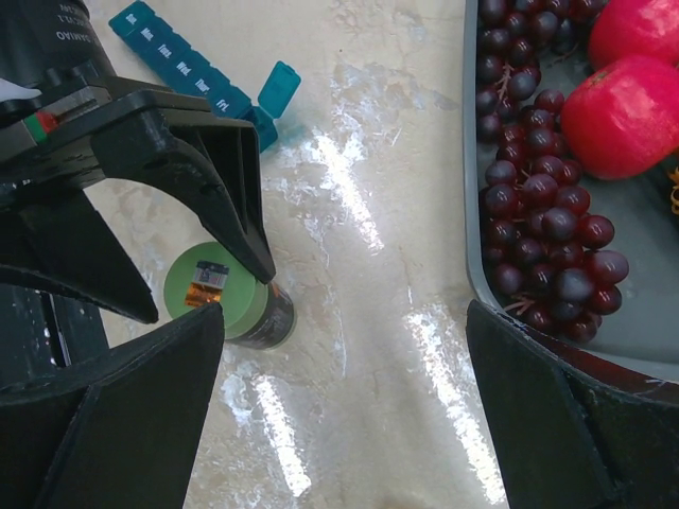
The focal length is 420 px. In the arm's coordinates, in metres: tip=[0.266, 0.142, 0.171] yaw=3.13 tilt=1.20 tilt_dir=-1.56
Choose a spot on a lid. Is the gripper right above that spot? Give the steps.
Lid: at (281, 85)
Spot straight below the gripper: (361, 356)
Error right in the image ≈ -0.060 m
Error up in the image ≈ 0.207 m
Image right, in the arm's axes = (cos(yaw), sin(yaw)) = (cos(3.13), sin(3.13)) = (-1.000, 0.012)
Image up, in the arm's axes = (-sin(yaw), cos(yaw)) = (-0.012, -1.000)
Move = error right * image right + error up * image up = -0.060 * (-1.000, 0.012) + 0.207 * (-0.012, -1.000) = (0.058, -0.208) m
New position = tip + move = (0.266, 0.142) + (0.058, -0.208) = (0.324, -0.066) m
Length of the move = sqrt(0.058^2 + (-0.208)^2) = 0.216 m
Lined up (within 0.02 m)? 0.216 >= 0.02, so no
